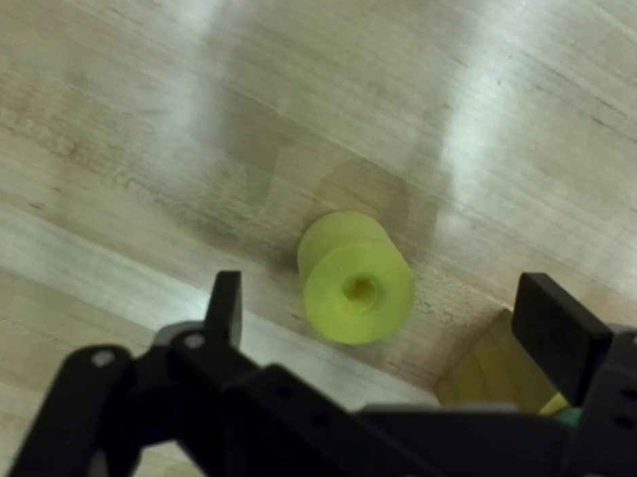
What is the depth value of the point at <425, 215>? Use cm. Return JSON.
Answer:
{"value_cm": 20.0}
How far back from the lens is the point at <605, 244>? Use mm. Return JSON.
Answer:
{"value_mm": 212}
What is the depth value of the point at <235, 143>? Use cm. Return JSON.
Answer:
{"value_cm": 18.4}
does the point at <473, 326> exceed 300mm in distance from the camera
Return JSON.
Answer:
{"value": false}
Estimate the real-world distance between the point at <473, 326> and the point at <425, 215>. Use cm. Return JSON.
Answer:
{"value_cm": 5.6}
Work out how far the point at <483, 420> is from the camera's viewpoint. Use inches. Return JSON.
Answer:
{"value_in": 3.7}
